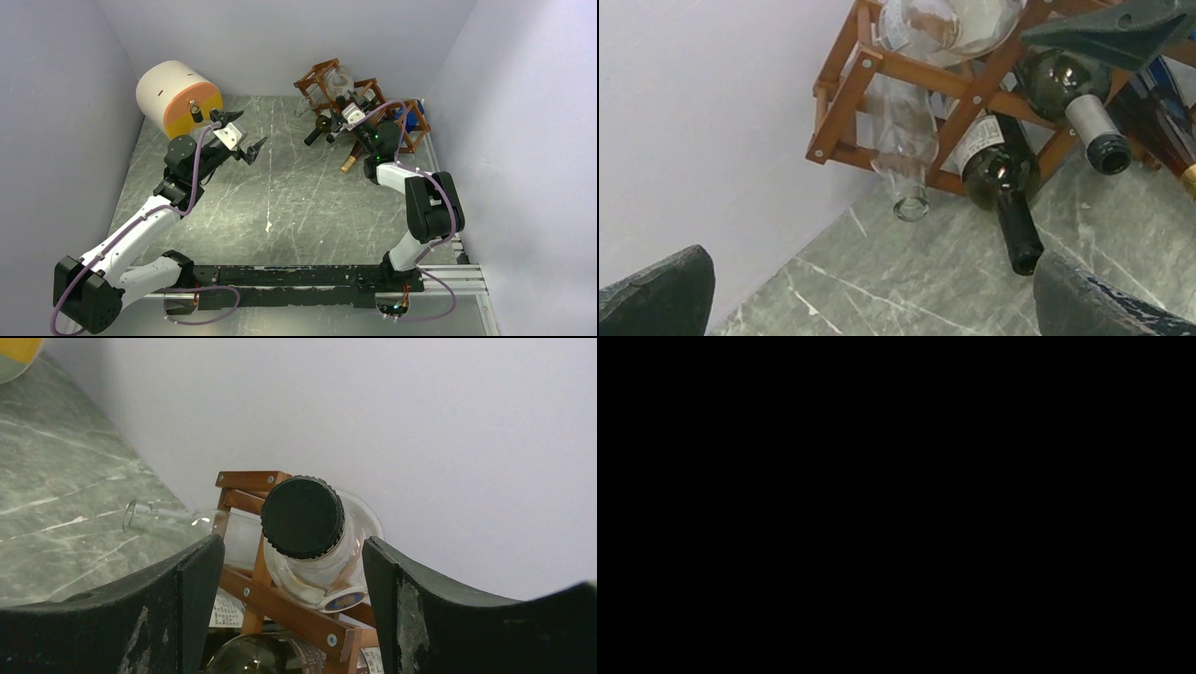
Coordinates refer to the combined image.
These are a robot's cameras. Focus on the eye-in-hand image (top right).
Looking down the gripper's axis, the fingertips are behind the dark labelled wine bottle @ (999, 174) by 253 mm.
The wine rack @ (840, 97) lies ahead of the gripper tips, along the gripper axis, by 291 mm.
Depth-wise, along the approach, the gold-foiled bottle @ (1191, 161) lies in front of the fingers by 234 mm.
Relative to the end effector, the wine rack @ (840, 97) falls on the left.
